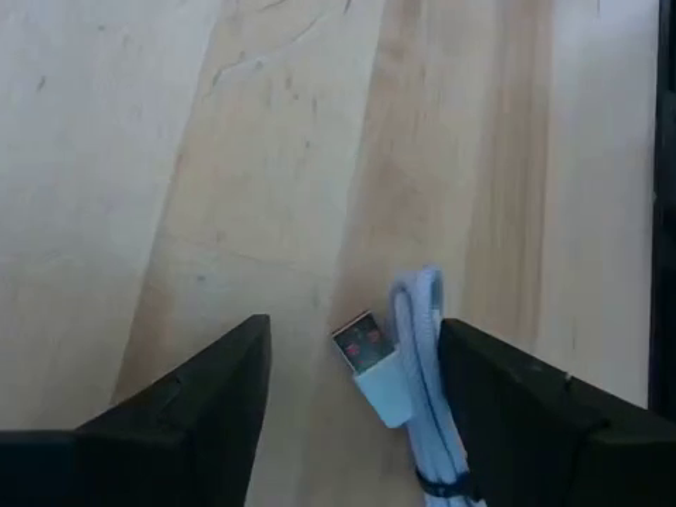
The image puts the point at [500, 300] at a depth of 145 mm.
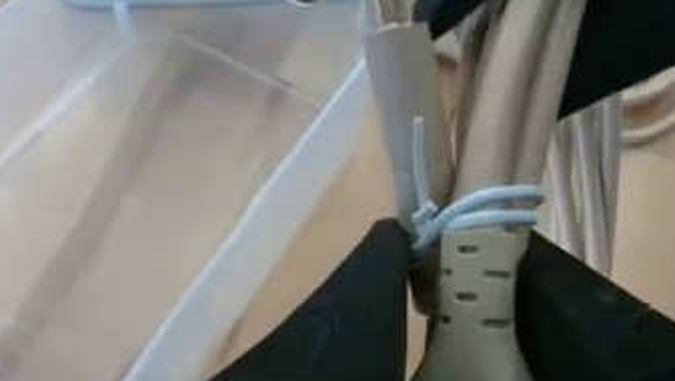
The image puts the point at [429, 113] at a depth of 98 mm.
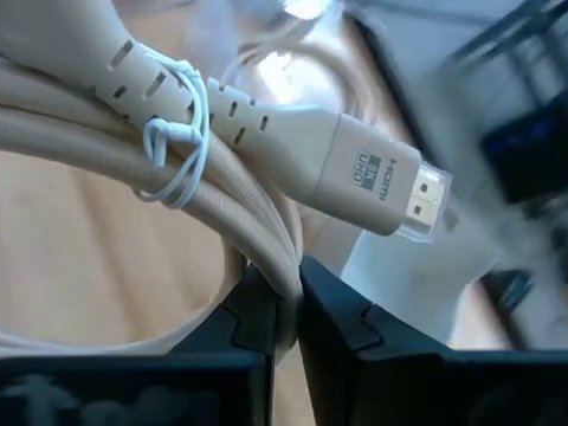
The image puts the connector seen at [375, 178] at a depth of 78 mm.
